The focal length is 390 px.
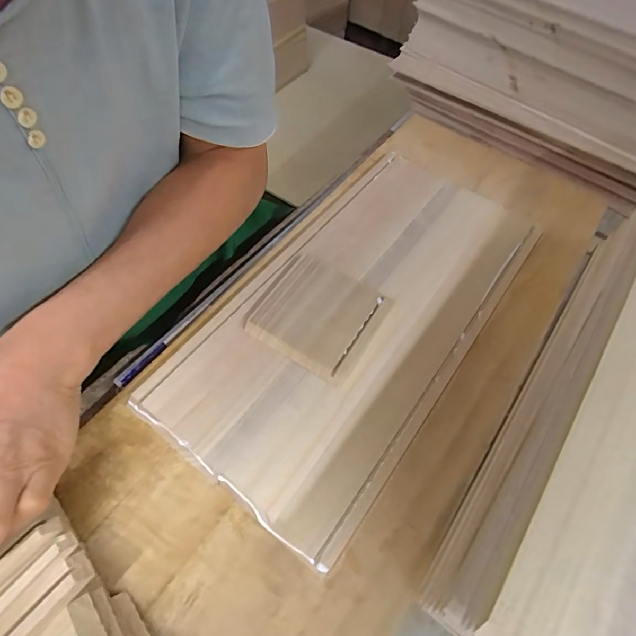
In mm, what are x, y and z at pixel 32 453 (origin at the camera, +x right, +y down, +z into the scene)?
(-170, 81, 231)

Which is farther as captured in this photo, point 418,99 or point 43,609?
point 418,99

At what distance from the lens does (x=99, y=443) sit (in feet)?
0.95

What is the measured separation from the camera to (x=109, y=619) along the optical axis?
0.22 metres

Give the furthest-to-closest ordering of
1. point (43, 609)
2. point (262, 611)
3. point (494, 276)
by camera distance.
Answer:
point (494, 276), point (262, 611), point (43, 609)

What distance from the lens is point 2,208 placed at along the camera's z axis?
206 mm

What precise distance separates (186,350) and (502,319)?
0.28 meters

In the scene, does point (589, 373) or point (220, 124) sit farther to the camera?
point (220, 124)

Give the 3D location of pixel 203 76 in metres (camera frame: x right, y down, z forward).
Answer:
(-0.076, -0.160, 0.257)

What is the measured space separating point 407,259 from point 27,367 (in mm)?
315

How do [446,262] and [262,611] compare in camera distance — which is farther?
[446,262]

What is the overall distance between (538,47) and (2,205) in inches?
19.08

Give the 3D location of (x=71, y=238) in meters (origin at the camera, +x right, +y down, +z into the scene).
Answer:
(-0.164, -0.053, 0.257)

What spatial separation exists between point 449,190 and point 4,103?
0.39 meters

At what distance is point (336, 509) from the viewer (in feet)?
0.88

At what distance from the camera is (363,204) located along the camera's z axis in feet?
1.35

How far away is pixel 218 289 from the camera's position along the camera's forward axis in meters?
0.37

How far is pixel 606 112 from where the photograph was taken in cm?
39.4

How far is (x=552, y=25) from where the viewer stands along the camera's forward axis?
37.4 centimetres

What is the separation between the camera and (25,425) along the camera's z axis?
23.3 cm

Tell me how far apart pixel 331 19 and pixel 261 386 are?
2.09m

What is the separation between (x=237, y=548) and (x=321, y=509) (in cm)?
6.1

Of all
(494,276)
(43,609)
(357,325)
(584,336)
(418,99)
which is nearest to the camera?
(43,609)
